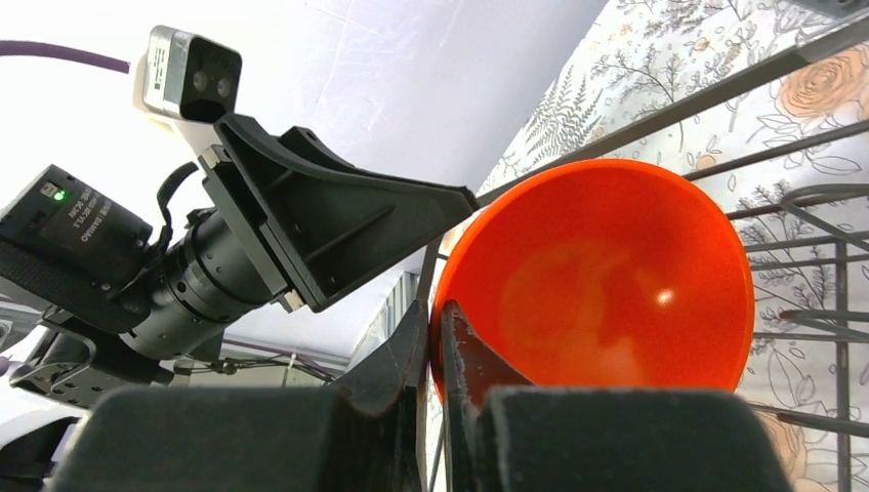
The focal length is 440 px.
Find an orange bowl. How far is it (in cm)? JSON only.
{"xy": [601, 276], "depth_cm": 16.8}
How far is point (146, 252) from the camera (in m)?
0.238
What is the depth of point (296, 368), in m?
0.801
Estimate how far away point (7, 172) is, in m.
0.543
